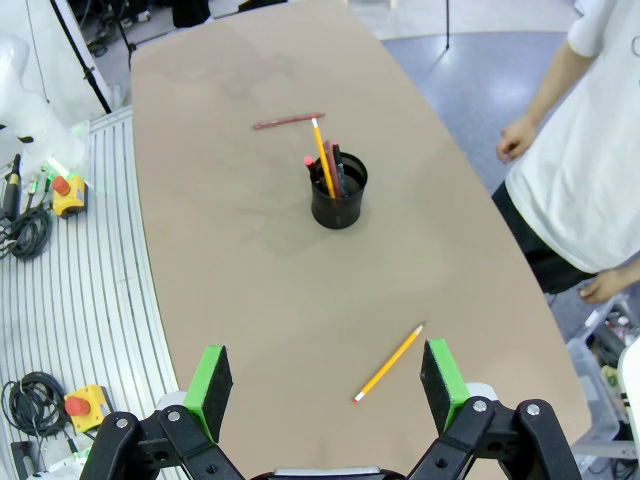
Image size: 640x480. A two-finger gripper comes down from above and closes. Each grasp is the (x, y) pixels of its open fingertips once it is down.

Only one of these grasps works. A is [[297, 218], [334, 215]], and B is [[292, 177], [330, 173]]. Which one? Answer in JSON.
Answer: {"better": "B", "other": "misses"}

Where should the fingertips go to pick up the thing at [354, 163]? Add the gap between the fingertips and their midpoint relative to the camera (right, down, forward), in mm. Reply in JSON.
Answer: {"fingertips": [[304, 184], [342, 145]], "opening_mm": 89, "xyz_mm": [6, -123, 517]}

